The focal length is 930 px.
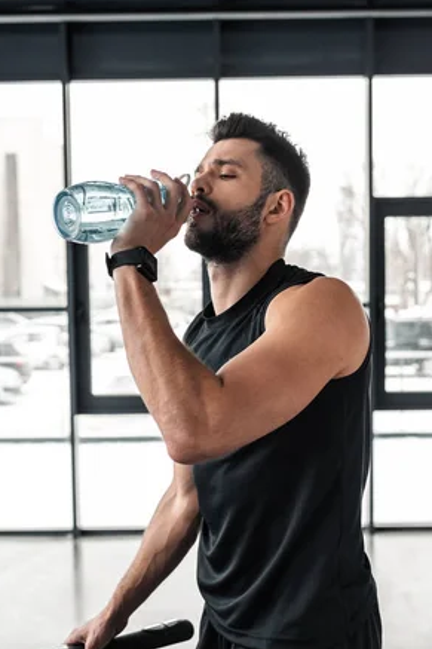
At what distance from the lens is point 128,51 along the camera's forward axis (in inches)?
217

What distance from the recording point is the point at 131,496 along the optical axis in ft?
19.3

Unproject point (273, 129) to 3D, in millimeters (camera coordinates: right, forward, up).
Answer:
(99, 1611, 333)

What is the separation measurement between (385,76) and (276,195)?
4.21 meters

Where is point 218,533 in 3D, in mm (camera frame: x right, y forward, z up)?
(5, 1436, -327)

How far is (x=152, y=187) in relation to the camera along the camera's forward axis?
4.47 feet

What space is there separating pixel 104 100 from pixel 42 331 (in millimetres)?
1422

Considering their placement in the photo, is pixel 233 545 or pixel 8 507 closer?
pixel 233 545

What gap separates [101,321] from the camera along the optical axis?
5.62m

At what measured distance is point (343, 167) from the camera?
550cm

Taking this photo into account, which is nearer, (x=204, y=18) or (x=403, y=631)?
(x=403, y=631)

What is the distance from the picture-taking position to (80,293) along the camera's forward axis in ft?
18.3

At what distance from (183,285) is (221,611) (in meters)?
4.25

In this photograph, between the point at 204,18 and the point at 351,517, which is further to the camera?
the point at 204,18

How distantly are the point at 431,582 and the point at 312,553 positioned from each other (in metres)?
3.45

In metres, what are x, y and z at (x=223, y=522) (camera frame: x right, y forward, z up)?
(0.01, 1.42, -0.30)

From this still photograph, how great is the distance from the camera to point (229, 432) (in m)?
1.23

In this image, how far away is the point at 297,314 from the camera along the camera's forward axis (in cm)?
133

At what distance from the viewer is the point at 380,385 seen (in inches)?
220

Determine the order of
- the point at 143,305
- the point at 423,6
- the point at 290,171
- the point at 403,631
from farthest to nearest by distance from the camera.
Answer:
the point at 423,6 > the point at 403,631 > the point at 290,171 > the point at 143,305

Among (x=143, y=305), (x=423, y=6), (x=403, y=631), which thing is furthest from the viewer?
(x=423, y=6)

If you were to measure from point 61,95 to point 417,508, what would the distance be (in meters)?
3.27

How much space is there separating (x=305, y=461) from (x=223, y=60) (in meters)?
4.49
